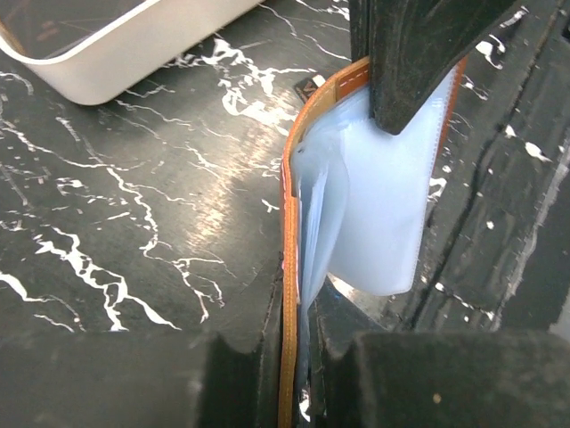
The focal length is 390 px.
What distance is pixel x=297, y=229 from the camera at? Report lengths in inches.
3.9 inches
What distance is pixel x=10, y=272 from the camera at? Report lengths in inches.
12.4 inches
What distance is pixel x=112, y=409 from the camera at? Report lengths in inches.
1.2 inches
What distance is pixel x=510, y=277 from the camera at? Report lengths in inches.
13.7 inches
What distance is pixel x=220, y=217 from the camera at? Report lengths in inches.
13.2 inches
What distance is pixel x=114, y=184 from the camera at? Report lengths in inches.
13.0 inches
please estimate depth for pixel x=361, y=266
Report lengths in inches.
6.7 inches
